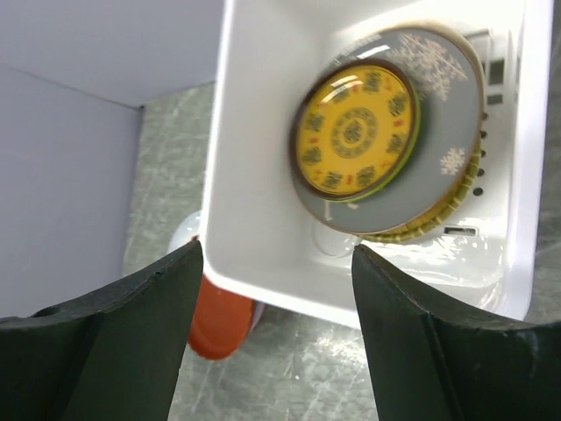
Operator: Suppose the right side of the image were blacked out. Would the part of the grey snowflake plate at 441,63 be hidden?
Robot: Yes
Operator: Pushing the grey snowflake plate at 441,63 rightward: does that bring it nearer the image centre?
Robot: No
